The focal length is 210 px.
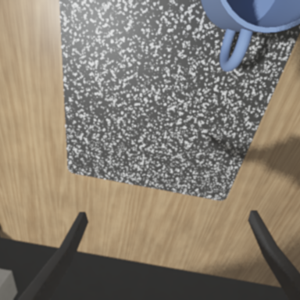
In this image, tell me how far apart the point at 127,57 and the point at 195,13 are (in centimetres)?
9.7

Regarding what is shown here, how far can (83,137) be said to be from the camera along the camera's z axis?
1.121 ft

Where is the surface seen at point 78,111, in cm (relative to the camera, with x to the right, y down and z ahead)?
(-10.3, -5.6, 32.0)

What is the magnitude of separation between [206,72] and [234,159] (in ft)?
0.46

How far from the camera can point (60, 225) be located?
1.489 feet

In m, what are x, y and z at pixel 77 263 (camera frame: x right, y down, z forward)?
(-0.585, 0.932, 1.806)

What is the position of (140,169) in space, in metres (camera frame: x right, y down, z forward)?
(-0.015, 0.033, 0.358)

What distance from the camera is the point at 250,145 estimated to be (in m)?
0.31

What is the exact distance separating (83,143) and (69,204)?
0.14 metres

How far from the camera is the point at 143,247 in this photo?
460 mm

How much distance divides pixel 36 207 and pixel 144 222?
211 mm

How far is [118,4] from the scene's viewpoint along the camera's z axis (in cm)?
24.7

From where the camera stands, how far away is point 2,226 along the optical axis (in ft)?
1.56

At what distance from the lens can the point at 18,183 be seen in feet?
1.34

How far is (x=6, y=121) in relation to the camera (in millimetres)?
346

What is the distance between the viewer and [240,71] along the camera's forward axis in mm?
262

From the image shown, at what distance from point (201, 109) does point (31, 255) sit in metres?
2.05
